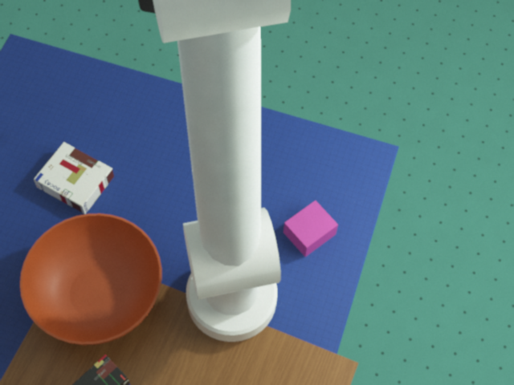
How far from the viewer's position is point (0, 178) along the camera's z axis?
1.267 meters

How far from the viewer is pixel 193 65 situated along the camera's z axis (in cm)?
73.3

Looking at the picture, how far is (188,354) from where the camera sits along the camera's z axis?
1.149 metres

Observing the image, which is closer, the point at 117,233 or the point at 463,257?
the point at 117,233

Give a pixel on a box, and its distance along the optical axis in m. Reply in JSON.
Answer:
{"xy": [74, 177], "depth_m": 1.240}

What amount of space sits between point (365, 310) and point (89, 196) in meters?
1.076

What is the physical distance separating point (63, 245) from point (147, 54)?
54.19 inches

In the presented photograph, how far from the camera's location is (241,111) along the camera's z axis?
30.77 inches

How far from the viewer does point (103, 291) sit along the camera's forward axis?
118.4 cm

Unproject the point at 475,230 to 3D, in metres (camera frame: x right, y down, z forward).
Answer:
(0.565, 0.099, 2.242)

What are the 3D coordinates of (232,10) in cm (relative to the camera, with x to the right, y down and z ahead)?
(-1.9, -13.9, 66.1)

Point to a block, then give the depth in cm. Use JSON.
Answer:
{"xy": [310, 228], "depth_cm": 120.4}

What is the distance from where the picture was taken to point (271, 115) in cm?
132.8

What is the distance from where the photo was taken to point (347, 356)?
6.818 ft

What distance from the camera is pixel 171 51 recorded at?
8.162 ft

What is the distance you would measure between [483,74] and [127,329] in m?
1.654

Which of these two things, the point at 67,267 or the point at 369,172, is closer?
the point at 67,267

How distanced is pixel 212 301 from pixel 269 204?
0.653 ft

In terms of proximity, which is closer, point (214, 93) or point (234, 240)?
point (214, 93)
